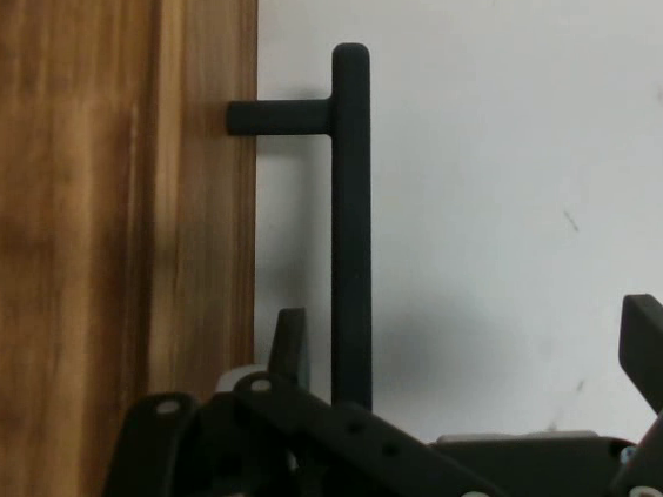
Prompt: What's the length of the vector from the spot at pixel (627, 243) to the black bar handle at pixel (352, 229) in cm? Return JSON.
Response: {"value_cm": 12.4}

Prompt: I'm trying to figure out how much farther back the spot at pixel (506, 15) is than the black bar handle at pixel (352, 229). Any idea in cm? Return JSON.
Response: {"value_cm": 5.7}

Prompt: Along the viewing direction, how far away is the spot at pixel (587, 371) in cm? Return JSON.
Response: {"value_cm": 29.2}

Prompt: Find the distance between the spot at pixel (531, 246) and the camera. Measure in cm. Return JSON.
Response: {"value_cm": 30.7}

